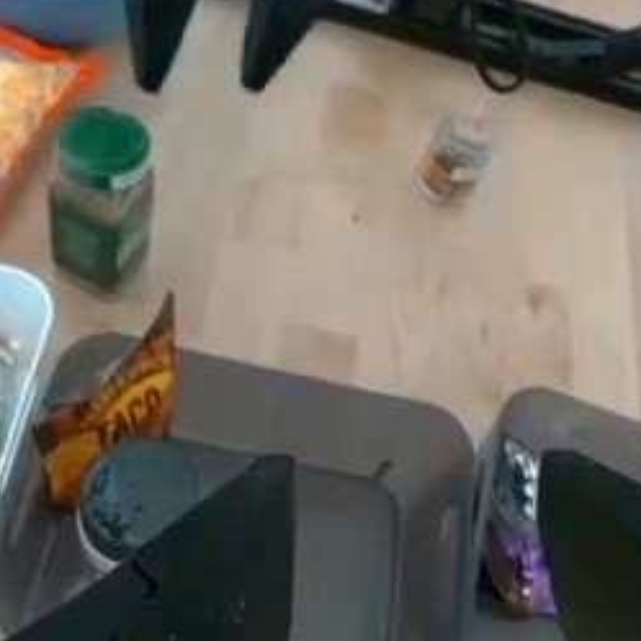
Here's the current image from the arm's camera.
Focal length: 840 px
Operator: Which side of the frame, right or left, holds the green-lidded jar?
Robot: left
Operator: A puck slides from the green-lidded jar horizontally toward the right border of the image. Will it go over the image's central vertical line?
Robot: yes
